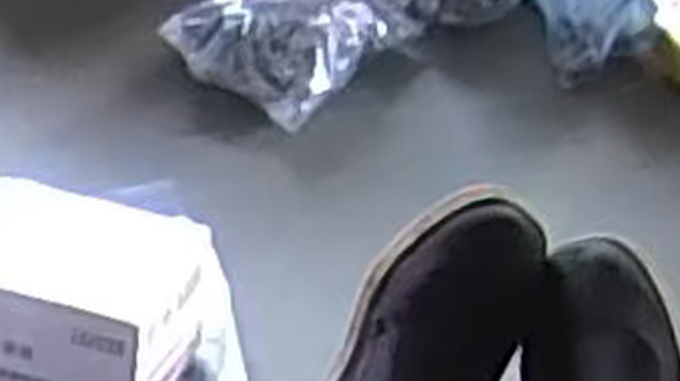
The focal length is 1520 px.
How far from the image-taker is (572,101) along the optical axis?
50.59 inches

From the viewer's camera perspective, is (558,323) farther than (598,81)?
No

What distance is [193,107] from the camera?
1.192 metres

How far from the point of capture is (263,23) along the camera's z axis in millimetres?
1219

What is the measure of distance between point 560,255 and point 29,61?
543 mm

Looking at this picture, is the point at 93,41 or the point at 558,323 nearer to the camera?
the point at 558,323

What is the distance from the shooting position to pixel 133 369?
0.862m

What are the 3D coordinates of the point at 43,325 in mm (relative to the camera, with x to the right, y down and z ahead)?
(-171, 78, 868)

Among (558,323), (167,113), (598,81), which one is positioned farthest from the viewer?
(598,81)

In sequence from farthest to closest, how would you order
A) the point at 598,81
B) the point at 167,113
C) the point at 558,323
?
the point at 598,81, the point at 167,113, the point at 558,323

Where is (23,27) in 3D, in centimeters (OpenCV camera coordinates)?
(-26.7, -13.8, 126.6)

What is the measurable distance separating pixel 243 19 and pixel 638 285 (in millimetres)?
491

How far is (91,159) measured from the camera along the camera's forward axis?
114.1cm

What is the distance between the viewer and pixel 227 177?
1.151m

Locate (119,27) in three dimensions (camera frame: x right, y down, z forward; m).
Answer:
(-0.186, -0.138, 1.269)

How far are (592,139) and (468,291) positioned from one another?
43.5 centimetres

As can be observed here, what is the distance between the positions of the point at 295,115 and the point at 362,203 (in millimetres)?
90

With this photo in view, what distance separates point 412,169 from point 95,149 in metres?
0.246

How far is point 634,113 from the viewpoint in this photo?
1.290 meters

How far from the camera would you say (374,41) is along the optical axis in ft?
4.165

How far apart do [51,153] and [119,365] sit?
324 millimetres

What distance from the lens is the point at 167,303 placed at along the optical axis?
35.15 inches
